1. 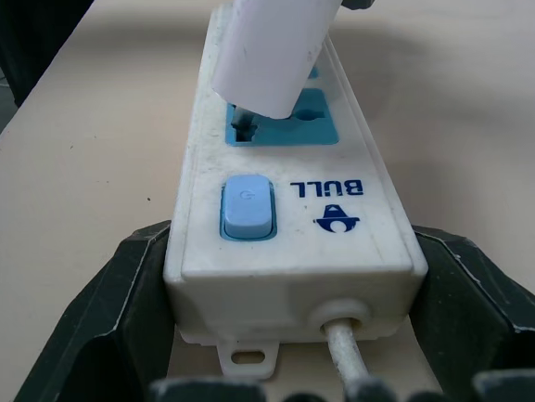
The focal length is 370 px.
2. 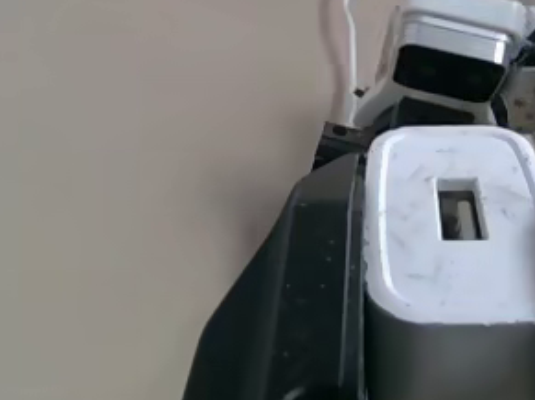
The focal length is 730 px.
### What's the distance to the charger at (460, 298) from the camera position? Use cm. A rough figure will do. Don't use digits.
Seven centimetres

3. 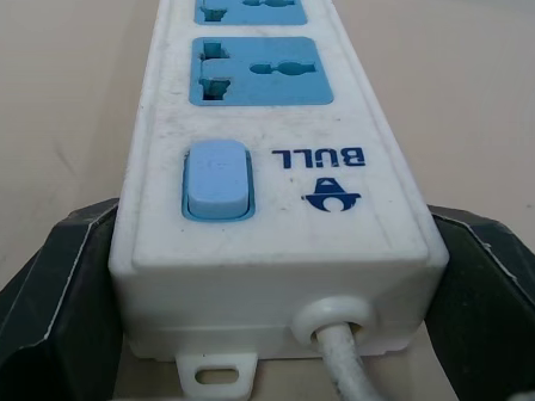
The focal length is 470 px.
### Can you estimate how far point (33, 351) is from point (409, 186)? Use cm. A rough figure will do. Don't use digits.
Seven centimetres

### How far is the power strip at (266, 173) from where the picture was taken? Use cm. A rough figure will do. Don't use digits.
Nine centimetres

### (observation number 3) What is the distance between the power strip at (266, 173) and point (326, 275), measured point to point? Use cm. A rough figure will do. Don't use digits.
Two centimetres

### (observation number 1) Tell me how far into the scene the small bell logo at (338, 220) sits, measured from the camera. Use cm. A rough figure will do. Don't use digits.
Eight centimetres

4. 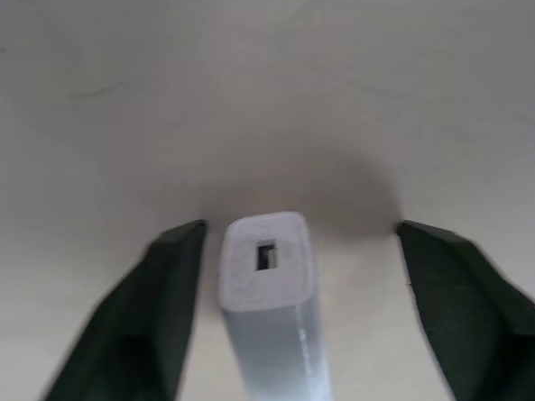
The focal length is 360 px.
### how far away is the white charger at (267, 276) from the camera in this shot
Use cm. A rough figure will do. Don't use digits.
Eight centimetres

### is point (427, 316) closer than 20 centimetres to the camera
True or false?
True

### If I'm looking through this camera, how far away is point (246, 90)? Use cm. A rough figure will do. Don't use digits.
Nine centimetres

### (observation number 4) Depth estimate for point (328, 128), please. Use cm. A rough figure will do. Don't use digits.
Nine centimetres

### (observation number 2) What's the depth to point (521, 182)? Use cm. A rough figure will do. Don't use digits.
Eight centimetres

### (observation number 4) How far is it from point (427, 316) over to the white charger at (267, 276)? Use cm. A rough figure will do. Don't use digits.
Four centimetres

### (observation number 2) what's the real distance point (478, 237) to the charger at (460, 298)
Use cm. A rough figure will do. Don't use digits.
One centimetre

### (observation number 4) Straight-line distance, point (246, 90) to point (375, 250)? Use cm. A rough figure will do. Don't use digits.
Six centimetres

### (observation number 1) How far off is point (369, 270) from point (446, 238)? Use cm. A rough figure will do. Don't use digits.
Two centimetres

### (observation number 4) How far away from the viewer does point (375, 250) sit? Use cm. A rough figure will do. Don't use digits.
Eleven centimetres

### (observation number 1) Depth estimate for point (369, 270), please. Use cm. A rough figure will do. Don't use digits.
Seven centimetres

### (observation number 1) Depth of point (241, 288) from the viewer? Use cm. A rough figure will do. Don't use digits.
Eight centimetres

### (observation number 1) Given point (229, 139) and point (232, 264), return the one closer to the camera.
Point (232, 264)

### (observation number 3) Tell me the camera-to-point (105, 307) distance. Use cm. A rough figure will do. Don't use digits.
Seven centimetres

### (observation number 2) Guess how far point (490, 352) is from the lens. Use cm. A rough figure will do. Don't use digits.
Seven centimetres

